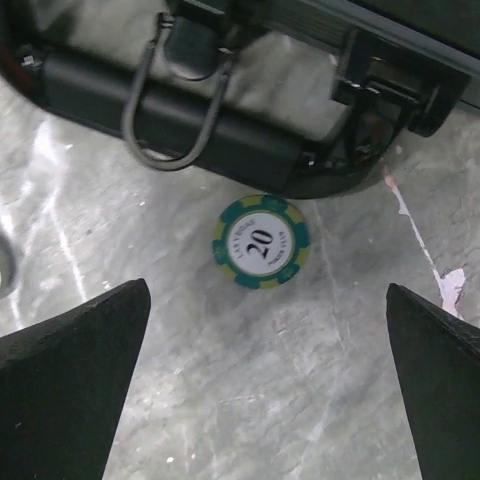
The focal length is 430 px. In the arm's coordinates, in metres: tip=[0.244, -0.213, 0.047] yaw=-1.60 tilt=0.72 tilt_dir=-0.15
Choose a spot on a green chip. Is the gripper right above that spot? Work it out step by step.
Green chip: pixel (261, 237)
Going straight down, the gripper lands at: (260, 270)
Error right in the picture ≈ 0.001 m
Error up in the picture ≈ 0.014 m
Picture right, in the arm's axes = (cos(yaw), sin(yaw)) = (cos(-1.60), sin(-1.60)) = (-0.029, -1.000)
Picture up, in the arm's axes = (-sin(yaw), cos(yaw)) = (1.000, -0.029)
Move = error right × picture right + error up × picture up = 0.001 × (-0.029, -1.000) + 0.014 × (1.000, -0.029) = (0.014, -0.001) m
New position = tip + move = (0.244, -0.213) + (0.014, -0.001) = (0.258, -0.214) m
Length of the move = √(0.014² + (-0.001)²) = 0.014 m
Lined up (within 0.02 m)? 0.014 < 0.02, so yes
